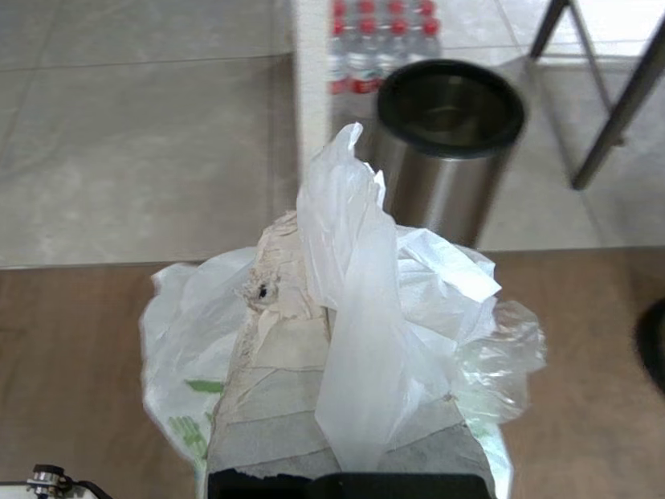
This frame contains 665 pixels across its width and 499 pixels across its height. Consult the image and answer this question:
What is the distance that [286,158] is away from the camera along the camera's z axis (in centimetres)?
110.1

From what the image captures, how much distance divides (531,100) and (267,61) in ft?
2.07

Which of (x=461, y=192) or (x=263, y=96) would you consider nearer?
(x=461, y=192)

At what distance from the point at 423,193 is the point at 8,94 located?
1.07 m

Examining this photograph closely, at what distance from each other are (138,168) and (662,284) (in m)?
1.02

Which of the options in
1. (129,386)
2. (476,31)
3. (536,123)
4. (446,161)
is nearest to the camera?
(446,161)

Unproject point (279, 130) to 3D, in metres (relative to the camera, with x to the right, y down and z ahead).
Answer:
(-0.123, -0.264, 1.146)

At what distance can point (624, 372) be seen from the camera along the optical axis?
2.843ft

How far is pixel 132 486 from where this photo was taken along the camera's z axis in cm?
71.6

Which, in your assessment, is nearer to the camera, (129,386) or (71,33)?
(129,386)

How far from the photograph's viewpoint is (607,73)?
1302 millimetres

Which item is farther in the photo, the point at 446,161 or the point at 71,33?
the point at 71,33

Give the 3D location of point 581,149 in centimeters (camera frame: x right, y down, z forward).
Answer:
(51.7, -21.1, 115.1)

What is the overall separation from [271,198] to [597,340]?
2.059 feet

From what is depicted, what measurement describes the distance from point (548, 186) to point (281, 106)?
0.59 meters

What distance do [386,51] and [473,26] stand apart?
47.8cm

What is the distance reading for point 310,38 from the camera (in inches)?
23.95

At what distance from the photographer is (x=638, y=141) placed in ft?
3.84

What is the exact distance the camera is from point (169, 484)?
72.3 centimetres

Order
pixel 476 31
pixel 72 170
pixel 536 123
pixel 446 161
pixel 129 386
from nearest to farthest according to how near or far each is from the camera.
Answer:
1. pixel 446 161
2. pixel 129 386
3. pixel 72 170
4. pixel 536 123
5. pixel 476 31

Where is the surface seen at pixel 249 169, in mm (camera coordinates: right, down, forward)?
(-179, -167, 1076)

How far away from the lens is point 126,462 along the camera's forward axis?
0.73m

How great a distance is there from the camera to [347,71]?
3.589ft
